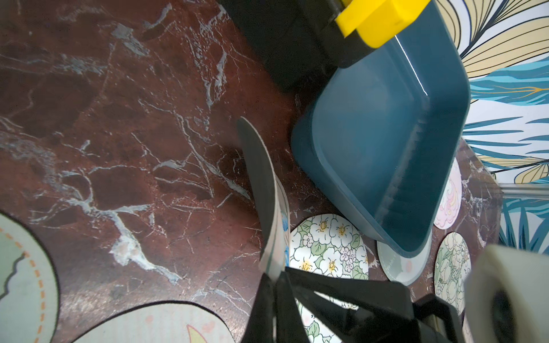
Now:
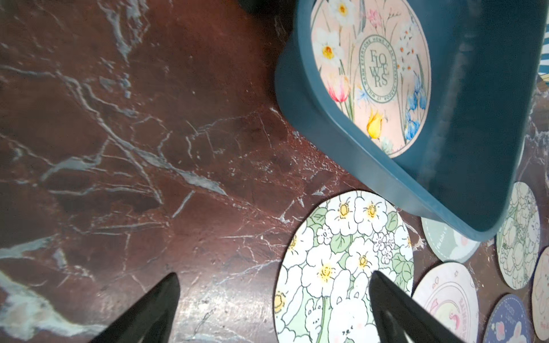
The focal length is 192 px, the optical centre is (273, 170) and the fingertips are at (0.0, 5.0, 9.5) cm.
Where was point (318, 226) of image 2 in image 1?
[304, 233]
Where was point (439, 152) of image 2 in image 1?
[392, 197]
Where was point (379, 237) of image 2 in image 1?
[345, 250]
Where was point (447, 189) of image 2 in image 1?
[393, 223]
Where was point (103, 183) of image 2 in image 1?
[183, 178]
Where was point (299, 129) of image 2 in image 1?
[301, 166]
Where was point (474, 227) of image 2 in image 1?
[403, 248]
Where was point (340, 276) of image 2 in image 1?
[315, 272]
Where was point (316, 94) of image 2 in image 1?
[315, 146]
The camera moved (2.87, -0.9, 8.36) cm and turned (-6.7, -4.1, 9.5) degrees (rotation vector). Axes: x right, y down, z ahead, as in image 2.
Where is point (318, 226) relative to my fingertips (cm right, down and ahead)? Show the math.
In image 1: (304, 233)
Lens distortion: small, but non-square pixels can throw off triangulation
Depth ≈ 18.0 cm
Right of the camera ≈ 4.1 cm
Down from the camera ≈ 4.9 cm
From the fingertips = (right, down, depth) − fingertips = (4.1, 4.9, 18.0) − (0.0, 5.0, 9.5) = (4.1, -0.1, 8.5) cm
Between the fingers? no
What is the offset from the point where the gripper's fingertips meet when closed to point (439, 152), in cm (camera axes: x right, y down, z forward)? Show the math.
In image 1: (392, 197)
Lens distortion: small
With the camera's turn undone = (392, 197) rotated by (6.7, 4.1, -9.5) degrees = (413, 153)
Parallax in x = 413 − 439 = -26 px
Pixels from centre = 413 − 273 = 140 px
Depth = (focal length × move right − pixels from centre × move ahead) / parallax = (192 × 2.87 − 140 × 8.36) / (-26) = (551.04 − 1170.4) / (-26) = -619.36 / (-26) = 23.8 cm
Right of the camera ≈ 20.5 cm
Down from the camera ≈ -2.1 cm
From the fingertips = (right, down, depth) − fingertips = (20.5, -2.1, 23.8) − (0.0, 5.0, 9.5) = (20.5, -7.1, 14.3) cm
Between the fingers? no
